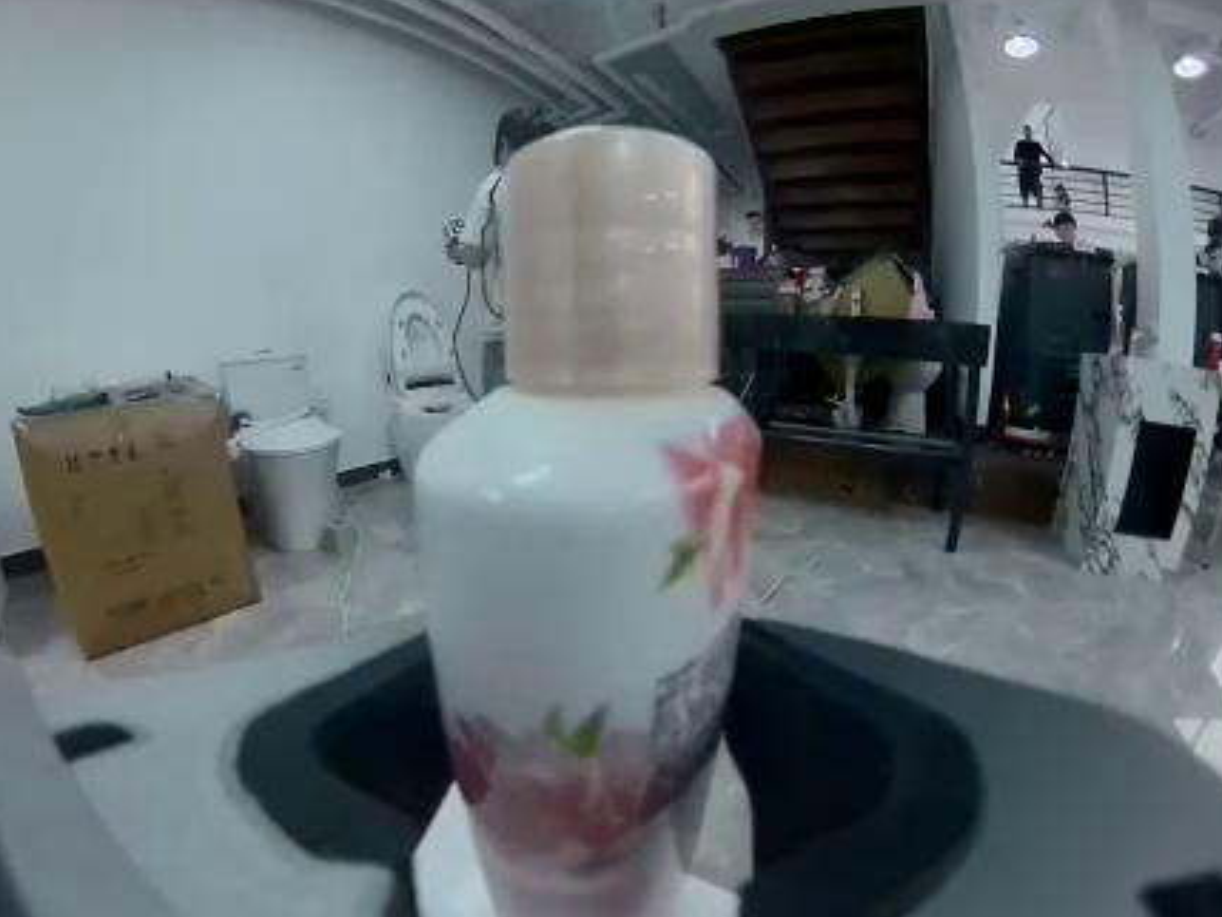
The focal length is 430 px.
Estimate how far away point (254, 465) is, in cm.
120.3
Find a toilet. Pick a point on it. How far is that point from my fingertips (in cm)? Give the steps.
Where the fingertips would meet: at (588, 615), depth ~ 10.7 cm
Toilet: at (431, 394), depth ~ 203.2 cm
Forward = object depth - fingertip depth = 203.2 - 10.7 = 192.5 cm
Right of the fingertips ~ -89.6 cm
Down from the fingertips ~ -14.4 cm
Total distance = sqrt(forward**2 + right**2 + down**2) = sqrt(192.5**2 + (-89.6)**2 + (-14.4)**2) = 212.8 cm
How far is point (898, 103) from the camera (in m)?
2.046
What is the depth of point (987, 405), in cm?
165.7
